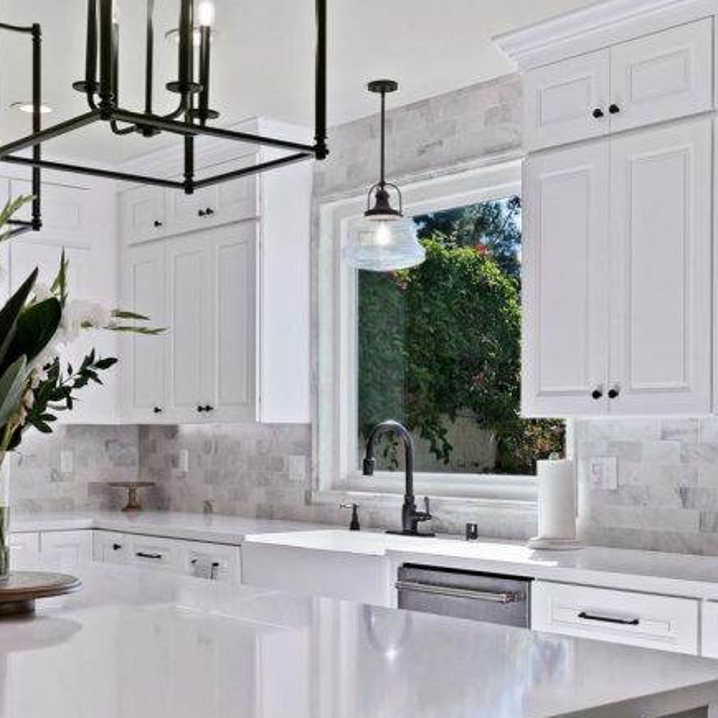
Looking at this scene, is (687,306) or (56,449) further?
(56,449)

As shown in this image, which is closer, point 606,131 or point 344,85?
point 606,131

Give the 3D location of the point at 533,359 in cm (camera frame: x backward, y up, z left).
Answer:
(-379, 0, -55)

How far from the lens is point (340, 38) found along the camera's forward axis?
386 centimetres

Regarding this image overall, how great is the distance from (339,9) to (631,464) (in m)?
1.70

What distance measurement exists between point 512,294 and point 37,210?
2.14m

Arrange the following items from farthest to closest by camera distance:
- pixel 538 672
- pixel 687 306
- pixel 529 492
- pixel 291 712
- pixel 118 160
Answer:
pixel 118 160 > pixel 529 492 > pixel 687 306 > pixel 538 672 > pixel 291 712

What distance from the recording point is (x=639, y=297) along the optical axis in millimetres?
3512

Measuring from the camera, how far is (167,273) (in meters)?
5.32

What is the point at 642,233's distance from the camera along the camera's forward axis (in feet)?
11.5

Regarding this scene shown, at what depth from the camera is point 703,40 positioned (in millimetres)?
3407

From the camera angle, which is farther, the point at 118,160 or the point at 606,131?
the point at 118,160

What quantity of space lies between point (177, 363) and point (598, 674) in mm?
3771

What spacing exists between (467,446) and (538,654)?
2.67 m

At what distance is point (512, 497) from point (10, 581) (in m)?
2.43

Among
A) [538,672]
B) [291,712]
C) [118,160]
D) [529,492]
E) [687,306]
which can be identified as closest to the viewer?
[291,712]

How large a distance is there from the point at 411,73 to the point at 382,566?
173cm

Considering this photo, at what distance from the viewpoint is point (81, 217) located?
553 centimetres

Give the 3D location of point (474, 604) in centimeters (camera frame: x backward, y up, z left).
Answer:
(-351, -74, -34)

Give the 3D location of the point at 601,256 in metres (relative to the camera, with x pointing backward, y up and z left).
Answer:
(-3.63, 0.30, -0.72)

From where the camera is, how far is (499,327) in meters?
4.46

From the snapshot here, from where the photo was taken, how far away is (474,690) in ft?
5.22

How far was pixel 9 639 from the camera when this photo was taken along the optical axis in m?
1.94
